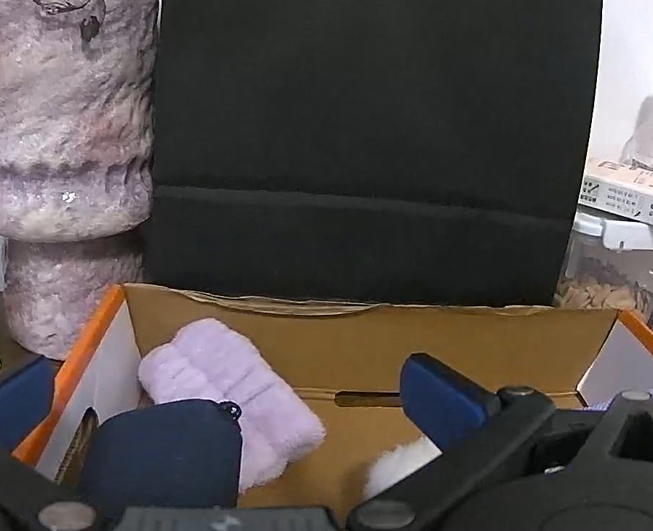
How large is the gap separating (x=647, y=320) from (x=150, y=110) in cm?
41.1

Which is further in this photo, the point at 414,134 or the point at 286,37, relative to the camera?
the point at 414,134

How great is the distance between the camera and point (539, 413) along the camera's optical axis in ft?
0.304

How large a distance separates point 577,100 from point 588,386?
0.192 metres

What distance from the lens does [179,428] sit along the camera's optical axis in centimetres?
21.8

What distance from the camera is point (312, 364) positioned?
0.325 metres

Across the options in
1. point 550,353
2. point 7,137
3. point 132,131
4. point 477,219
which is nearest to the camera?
point 7,137

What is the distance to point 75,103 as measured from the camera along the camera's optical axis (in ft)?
0.845

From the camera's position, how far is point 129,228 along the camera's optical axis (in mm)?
305

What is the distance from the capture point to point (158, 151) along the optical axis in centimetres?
28.3

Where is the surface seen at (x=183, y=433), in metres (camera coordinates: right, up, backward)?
(-0.058, -0.072, -0.215)

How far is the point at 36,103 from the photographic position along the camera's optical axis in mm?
249

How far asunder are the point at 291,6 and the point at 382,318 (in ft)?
0.594

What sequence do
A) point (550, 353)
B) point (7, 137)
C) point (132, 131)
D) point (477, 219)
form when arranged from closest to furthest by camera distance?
point (7, 137), point (132, 131), point (477, 219), point (550, 353)

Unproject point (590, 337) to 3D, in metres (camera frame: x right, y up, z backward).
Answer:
(0.181, -0.050, -0.337)

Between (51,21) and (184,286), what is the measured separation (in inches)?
6.65

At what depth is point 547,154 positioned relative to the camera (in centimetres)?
29.6

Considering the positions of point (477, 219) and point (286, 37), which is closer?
point (286, 37)

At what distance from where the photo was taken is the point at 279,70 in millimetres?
273

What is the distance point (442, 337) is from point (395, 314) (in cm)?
3.5

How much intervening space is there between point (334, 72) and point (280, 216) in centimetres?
8.5

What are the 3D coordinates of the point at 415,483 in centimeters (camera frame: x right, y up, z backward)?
(1.4, -3.1, -7.3)

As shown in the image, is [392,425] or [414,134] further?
[392,425]
